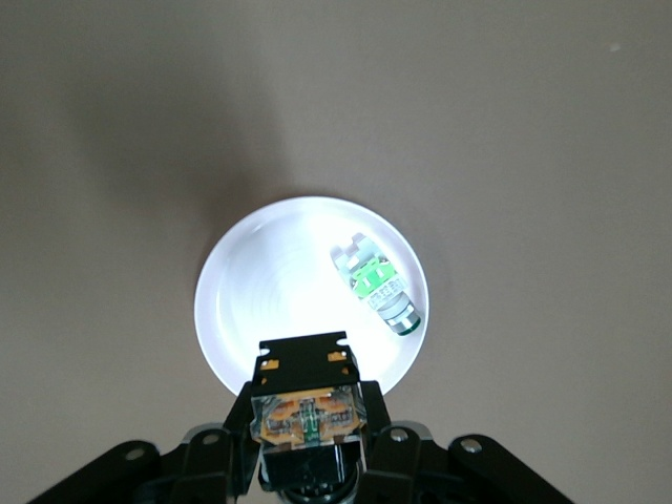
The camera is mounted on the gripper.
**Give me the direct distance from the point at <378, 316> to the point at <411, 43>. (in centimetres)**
About 21.6 centimetres apart.

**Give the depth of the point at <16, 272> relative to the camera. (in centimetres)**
It's roughly 30.7 centimetres from the lens.

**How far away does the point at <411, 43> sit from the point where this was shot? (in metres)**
About 0.305 metres from the camera.

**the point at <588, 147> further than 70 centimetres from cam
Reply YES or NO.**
NO

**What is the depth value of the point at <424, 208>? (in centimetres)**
I'd estimate 33.1 centimetres.

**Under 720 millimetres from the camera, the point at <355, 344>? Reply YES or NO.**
YES

